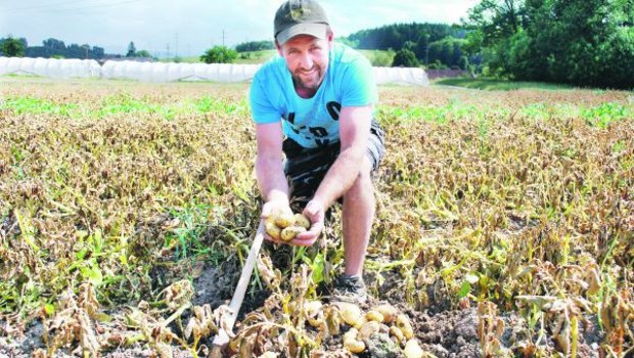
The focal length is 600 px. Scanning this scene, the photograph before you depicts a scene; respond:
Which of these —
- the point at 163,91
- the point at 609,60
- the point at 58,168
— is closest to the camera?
the point at 58,168

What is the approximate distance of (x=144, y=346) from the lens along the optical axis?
2.52 m

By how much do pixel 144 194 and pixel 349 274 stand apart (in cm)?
140

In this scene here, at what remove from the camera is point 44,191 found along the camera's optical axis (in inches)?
146

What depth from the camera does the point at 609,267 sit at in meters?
2.80

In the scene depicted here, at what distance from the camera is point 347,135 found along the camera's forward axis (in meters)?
2.83

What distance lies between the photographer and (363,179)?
2852 mm

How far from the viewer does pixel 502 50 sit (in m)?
40.5

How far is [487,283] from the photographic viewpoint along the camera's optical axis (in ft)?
9.05

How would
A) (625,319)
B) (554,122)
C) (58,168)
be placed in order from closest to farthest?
(625,319), (58,168), (554,122)

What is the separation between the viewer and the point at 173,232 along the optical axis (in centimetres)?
346

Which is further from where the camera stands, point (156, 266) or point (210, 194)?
point (210, 194)

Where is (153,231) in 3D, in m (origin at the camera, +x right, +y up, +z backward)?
(-0.89, -0.29, -3.28)

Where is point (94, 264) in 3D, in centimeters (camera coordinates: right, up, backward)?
(-111, -42, -300)

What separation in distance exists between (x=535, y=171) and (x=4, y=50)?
7505cm

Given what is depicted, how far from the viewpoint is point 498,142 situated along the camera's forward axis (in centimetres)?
519

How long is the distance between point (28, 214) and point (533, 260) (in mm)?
2850

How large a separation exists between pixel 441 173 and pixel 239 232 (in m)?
1.61

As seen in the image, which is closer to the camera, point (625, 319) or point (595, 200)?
point (625, 319)

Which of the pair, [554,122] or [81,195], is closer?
[81,195]

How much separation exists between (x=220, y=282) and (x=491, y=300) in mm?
1304

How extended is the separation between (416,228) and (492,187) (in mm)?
1186

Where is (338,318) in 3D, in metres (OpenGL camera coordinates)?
(0.08, -0.52, -2.26)
